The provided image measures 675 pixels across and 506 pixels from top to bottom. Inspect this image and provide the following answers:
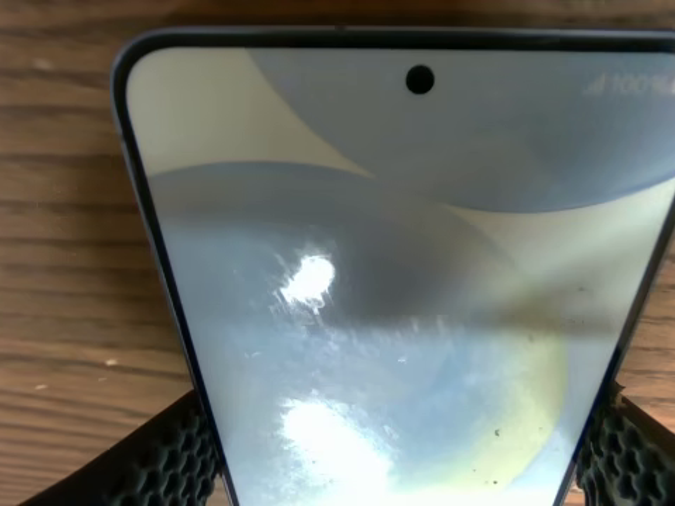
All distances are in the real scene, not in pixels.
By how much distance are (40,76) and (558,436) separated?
0.107m

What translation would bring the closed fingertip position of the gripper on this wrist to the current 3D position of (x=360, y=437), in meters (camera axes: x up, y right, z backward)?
(-0.003, -0.004, 0.004)

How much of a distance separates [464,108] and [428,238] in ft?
0.065

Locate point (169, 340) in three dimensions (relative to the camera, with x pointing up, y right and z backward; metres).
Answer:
(-0.018, -0.033, -0.095)

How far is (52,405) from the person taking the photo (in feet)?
0.361

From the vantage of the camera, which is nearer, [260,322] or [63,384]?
[260,322]

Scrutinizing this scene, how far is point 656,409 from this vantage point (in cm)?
9.3

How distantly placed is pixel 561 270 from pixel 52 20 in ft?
0.267

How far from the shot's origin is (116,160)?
2.96 inches

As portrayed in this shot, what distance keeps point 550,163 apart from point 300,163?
35 millimetres

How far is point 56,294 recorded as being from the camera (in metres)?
0.092

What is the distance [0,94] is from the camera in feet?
0.235

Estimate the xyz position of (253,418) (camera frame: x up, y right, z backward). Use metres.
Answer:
(-0.032, -0.016, -0.090)

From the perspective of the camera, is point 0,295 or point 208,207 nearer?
point 208,207

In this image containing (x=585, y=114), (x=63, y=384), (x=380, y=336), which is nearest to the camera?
(x=585, y=114)

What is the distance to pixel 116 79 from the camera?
6.4 cm

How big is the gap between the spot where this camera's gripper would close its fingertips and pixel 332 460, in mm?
13

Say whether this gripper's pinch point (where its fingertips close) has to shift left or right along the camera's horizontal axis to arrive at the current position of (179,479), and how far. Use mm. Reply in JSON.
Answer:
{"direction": "left", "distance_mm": 36}

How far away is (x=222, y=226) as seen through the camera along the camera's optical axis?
0.235 ft

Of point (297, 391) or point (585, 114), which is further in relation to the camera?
point (297, 391)

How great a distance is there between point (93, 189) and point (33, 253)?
0.020 m

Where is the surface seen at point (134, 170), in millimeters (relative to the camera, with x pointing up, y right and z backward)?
(12, -29, -69)

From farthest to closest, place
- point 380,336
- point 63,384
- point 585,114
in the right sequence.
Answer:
point 63,384 → point 380,336 → point 585,114

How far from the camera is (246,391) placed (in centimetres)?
8.7

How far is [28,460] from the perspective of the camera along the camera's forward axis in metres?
0.123

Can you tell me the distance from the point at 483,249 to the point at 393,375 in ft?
0.095

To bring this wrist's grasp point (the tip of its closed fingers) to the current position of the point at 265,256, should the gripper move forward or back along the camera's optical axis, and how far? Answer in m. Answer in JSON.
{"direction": "back", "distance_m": 0.021}
